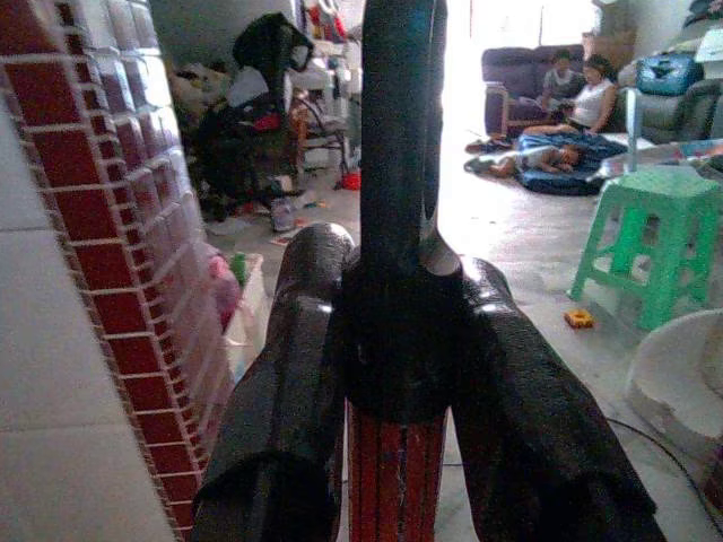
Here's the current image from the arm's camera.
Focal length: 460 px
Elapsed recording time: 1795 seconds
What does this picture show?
It shows a cluttered living space seen past dark gripper-like parts, with people resting near a sofa in the background and a plastic stool on the right.
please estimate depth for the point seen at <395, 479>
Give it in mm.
93mm.
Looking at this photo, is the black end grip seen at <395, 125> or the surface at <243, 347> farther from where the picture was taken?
I'd go with the surface at <243, 347>.
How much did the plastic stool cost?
The photo can't tell us what the stool cost.
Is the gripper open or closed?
I can't tell for certain from this view whether the gripper is open or closed.
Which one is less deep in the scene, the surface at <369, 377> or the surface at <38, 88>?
the surface at <369, 377>
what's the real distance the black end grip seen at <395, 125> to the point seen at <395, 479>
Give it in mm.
Roughly 69mm.
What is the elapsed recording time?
The elapsed recording time is 1795 seconds.
